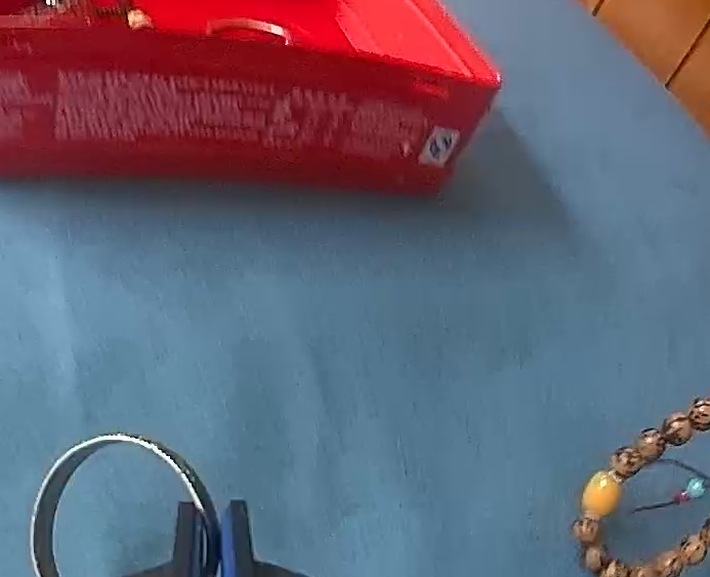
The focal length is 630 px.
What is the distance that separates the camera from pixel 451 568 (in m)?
0.19

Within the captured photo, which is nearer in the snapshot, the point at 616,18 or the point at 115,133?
the point at 115,133

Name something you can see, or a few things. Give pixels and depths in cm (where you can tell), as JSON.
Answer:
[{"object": "bracelet", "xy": [631, 508]}, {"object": "open red tin box", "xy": [195, 108], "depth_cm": 23.1}, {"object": "thin silver bangle", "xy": [49, 507]}]

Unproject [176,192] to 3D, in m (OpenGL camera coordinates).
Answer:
(-0.070, 0.040, -0.244)

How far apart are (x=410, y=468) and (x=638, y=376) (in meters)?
0.16

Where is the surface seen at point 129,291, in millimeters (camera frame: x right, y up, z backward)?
(-76, 0, -205)

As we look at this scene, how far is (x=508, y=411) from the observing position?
0.24m

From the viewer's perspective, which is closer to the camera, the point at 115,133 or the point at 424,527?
the point at 424,527

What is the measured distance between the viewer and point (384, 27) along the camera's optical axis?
368 mm

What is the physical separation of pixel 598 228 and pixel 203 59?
26.2cm

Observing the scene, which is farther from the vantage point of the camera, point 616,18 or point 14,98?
point 616,18

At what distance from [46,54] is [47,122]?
0.03 meters

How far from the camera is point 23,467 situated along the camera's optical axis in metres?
0.15

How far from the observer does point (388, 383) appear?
22.6cm

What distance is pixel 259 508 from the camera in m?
0.18

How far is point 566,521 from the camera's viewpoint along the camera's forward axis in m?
0.22

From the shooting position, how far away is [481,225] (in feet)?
1.03

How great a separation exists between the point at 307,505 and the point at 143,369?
6.7cm
